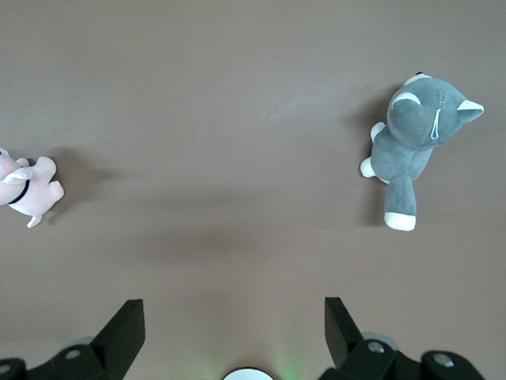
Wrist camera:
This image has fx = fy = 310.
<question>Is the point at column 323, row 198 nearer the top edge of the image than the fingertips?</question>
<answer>Yep.</answer>
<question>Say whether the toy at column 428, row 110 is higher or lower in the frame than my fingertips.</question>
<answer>Higher.</answer>
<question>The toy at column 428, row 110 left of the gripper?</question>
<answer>Nope.</answer>
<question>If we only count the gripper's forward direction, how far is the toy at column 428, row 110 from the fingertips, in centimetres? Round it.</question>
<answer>Around 32cm.</answer>
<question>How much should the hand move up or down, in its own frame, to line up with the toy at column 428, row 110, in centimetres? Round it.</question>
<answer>Up 15cm.</answer>
